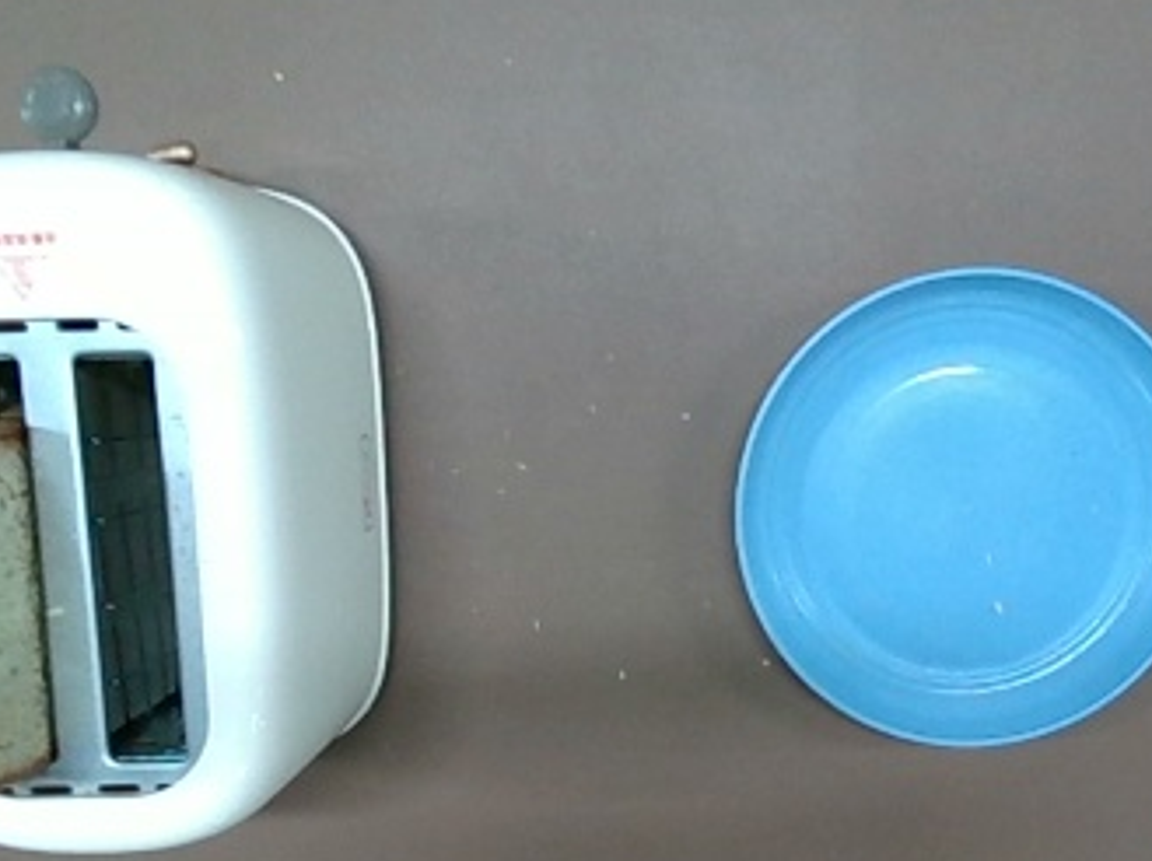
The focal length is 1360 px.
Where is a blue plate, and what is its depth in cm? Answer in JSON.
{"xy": [978, 467], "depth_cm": 57.2}
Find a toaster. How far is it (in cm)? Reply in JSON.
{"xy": [169, 316], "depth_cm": 40.8}
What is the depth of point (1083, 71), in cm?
55.3
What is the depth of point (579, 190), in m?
0.559
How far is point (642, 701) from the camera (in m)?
0.594
